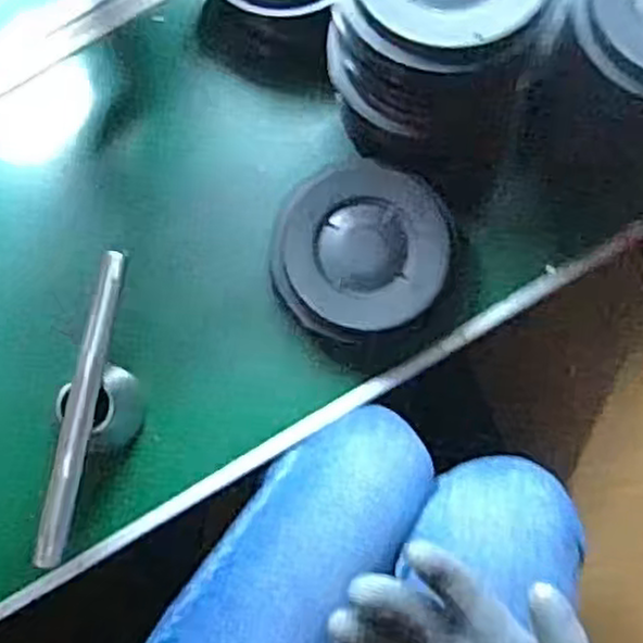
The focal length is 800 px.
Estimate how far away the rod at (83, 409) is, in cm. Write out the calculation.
Edges: (113, 251), (46, 570)
Physical size ~ 20.9 cm
Apparent size = sqrt((113 - 46)**2 + (570 - 251)**2) = 326 px
Depth = focal length * physical size / apparent size = 800 * 20.9 / 326 = 51.3 cm
